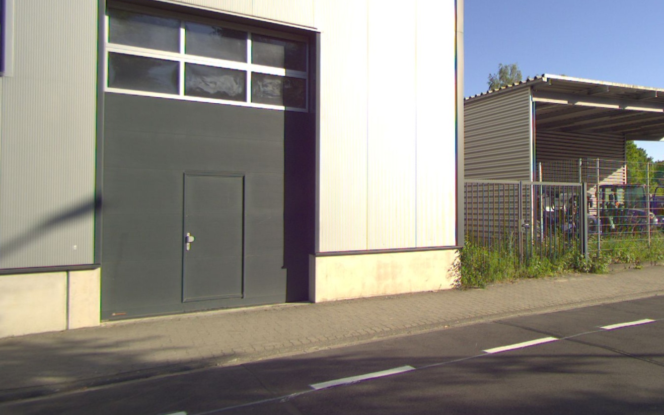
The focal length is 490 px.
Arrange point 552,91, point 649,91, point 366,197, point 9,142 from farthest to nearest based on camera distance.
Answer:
point 649,91
point 552,91
point 366,197
point 9,142

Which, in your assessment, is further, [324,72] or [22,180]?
[324,72]

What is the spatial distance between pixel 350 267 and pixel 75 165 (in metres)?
4.20

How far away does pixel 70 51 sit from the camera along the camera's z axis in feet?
21.7

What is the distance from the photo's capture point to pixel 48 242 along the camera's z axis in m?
6.56

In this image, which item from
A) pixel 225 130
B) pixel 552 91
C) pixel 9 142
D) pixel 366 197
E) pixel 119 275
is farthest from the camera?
pixel 552 91

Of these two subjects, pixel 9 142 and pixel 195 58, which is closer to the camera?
pixel 9 142

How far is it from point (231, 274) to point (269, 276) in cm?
57

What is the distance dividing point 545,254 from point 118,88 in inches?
366

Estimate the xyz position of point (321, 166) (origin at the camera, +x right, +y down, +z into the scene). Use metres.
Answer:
(-0.16, -0.65, 8.04)

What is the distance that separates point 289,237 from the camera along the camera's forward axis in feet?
26.8

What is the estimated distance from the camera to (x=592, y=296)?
8.08 metres

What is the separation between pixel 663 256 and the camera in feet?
39.3

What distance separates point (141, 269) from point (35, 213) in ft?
4.83

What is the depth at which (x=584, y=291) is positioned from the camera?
844 cm

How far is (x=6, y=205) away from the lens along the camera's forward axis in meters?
6.39

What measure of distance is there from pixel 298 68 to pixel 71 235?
4.05m

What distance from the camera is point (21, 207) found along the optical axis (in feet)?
21.2

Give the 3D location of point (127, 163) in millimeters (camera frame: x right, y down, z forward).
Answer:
(-2816, -595, 7180)

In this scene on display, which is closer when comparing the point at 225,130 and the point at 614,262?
the point at 225,130

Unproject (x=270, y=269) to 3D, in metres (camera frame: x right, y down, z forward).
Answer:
(-0.96, 0.96, 8.03)

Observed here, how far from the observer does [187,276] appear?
7.57 meters

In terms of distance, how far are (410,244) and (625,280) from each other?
474 cm
